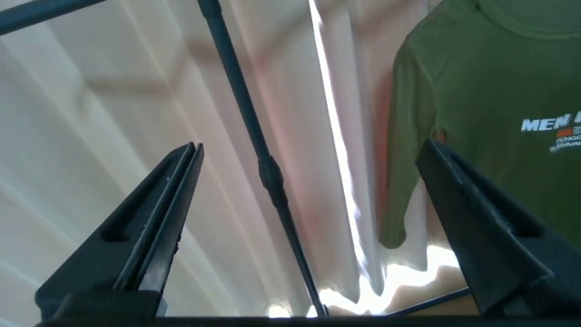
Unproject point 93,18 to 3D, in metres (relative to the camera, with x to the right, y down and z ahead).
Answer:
(-0.280, -0.206, 0.430)

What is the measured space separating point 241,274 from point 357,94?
23.68 inches

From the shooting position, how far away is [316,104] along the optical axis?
0.58 meters

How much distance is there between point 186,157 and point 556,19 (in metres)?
0.45

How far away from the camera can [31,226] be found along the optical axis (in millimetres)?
601

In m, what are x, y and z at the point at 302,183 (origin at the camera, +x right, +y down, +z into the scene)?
(0.039, 0.054, 0.735)

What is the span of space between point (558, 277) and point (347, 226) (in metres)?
0.74

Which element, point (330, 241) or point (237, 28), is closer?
point (237, 28)

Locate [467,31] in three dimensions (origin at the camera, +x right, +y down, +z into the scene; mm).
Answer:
(253, -182, 414)

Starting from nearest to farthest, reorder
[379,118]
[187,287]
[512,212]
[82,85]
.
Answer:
[512,212], [82,85], [379,118], [187,287]

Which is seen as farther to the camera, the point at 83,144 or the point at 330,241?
the point at 330,241

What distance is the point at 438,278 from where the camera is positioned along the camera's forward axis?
1030 millimetres

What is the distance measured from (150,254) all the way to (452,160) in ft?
0.45

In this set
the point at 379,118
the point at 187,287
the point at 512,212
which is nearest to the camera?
the point at 512,212

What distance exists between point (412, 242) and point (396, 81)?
608 mm

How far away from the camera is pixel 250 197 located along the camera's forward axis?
0.68 m

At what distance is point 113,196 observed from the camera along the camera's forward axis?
63.2 centimetres

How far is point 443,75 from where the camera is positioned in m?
0.48

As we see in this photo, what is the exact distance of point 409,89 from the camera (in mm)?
534

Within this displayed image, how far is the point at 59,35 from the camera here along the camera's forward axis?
0.42 m

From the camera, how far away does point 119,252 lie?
0.326 feet

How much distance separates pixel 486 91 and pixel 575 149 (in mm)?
135

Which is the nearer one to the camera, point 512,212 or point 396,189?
point 512,212
